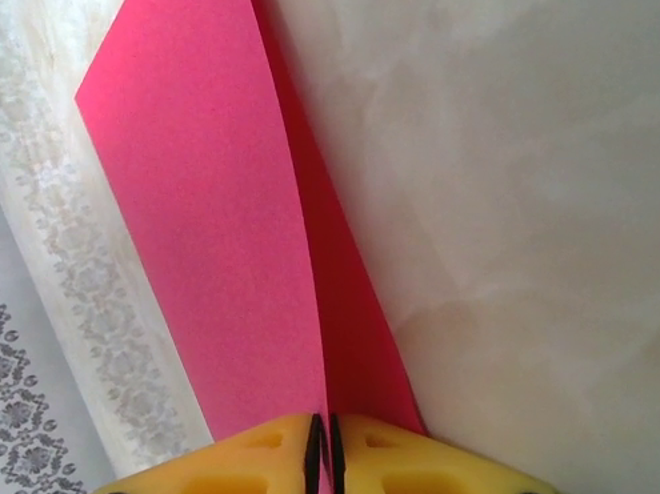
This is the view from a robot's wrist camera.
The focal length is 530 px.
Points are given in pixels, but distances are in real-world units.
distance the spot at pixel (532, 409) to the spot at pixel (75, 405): 0.693 metres
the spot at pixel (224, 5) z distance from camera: 0.081 metres
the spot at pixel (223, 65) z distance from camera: 0.088 metres
